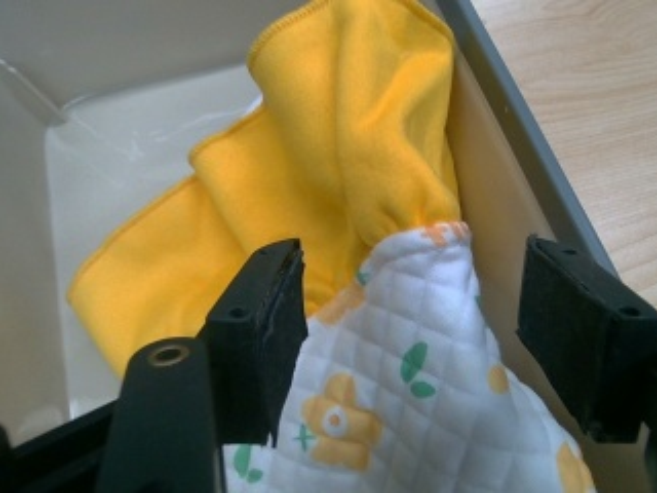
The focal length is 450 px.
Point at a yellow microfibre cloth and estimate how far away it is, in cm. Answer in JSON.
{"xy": [327, 171], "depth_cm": 12.8}
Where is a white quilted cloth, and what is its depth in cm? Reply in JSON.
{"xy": [413, 418], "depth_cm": 11.9}
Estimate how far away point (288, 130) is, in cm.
13.8
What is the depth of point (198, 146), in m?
0.160
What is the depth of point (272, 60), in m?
0.133
